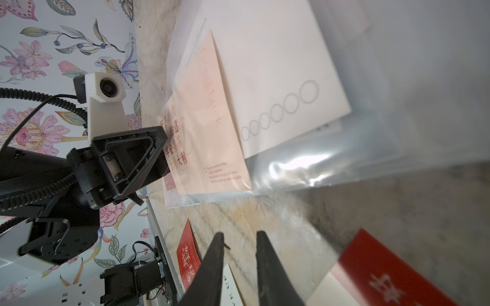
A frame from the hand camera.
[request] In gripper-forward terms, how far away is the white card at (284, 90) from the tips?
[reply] The remaining forward travel before the fingers are even with the white card at (284, 90) is 0.7 inches.
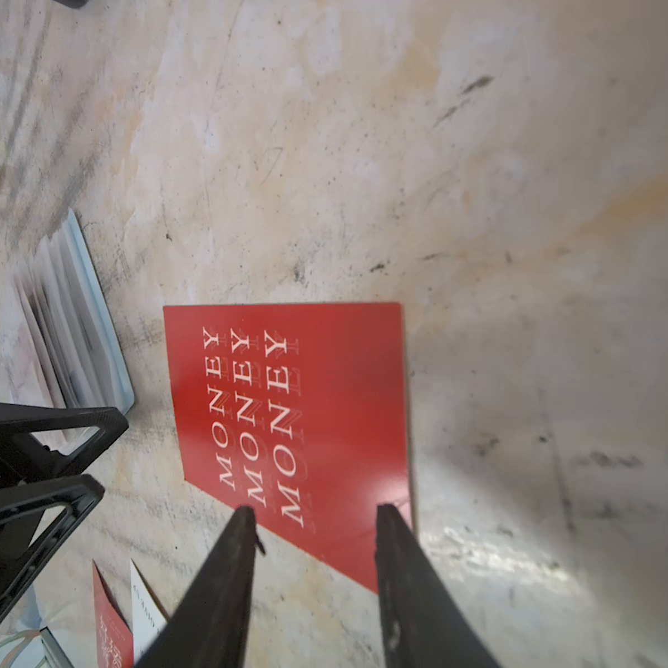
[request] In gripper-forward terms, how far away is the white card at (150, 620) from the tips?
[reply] The remaining forward travel before the fingers are even with the white card at (150, 620) is 3.5 inches.
